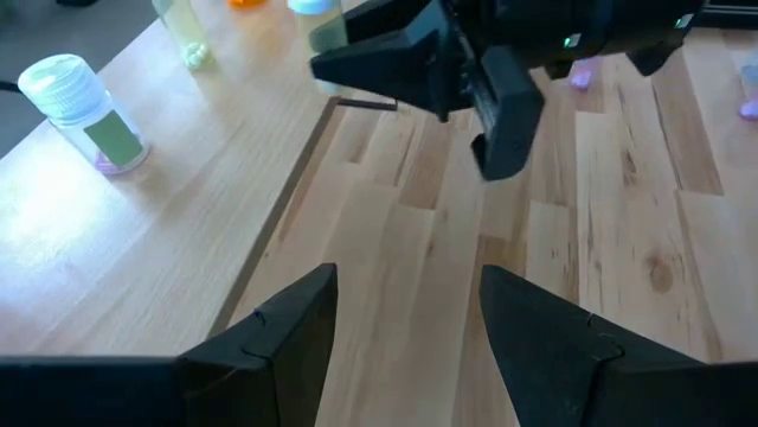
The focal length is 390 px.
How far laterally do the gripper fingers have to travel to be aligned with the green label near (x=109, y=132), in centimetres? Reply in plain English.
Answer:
The horizontal offset in the image from the tool tip to the green label near (x=109, y=132) is 16.0 cm to the left.
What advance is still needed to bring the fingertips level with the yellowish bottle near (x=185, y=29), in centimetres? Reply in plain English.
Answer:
Along the gripper's pointing direction, the yellowish bottle near (x=185, y=29) lies ahead of the fingertips by 20.7 cm.
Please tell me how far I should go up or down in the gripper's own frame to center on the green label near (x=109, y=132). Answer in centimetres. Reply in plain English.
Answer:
The TCP, moving up or down in the gripper's frame to center on the green label near (x=109, y=132), needs to go 2.8 cm up.
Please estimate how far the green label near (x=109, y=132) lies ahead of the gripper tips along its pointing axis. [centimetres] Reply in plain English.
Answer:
Projected onto the approach axis, the distance from the fingertips to the green label near (x=109, y=132) comes to 11.5 cm.
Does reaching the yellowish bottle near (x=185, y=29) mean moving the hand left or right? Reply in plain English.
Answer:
To grasp the yellowish bottle near (x=185, y=29), the jaws have to slide left.
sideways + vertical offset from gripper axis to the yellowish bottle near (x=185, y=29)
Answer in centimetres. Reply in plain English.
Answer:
The sideways and vertical offset from the gripper's axis to the yellowish bottle near (x=185, y=29) is 15.3 cm to the left and 8.9 cm up.
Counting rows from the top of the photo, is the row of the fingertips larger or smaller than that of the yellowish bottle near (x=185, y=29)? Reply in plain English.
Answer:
The row number is larger for the fingertips.
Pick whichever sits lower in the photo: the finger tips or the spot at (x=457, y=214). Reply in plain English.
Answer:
In the photo, the finger tips appear lower than the spot at (x=457, y=214).
